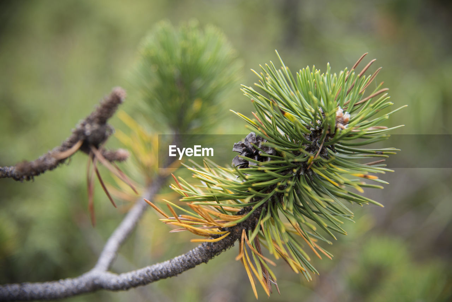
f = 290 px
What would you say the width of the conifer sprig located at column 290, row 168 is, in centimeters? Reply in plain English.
A grasp on the conifer sprig located at column 290, row 168 requires a jaw opening of about 8.0 cm.

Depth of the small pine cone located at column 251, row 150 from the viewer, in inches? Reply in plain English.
From where the picture was taken, the small pine cone located at column 251, row 150 is about 6.0 in away.

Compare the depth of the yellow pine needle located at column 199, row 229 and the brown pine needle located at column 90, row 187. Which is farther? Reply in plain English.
Comparing the yellow pine needle located at column 199, row 229 with the brown pine needle located at column 90, row 187, the object at greater depth is the brown pine needle.

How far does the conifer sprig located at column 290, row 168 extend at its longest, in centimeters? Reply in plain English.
In the real world, the longest dimension of the conifer sprig located at column 290, row 168 is about 12.3 cm.

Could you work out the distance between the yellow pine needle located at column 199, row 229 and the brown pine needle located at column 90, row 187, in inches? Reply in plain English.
Straight-line distance, the yellow pine needle located at column 199, row 229 to the brown pine needle located at column 90, row 187: 3.6 in.

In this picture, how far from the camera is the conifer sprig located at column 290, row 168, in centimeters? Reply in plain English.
Seen from the camera, the conifer sprig located at column 290, row 168 lies at a depth of 15.1 cm.

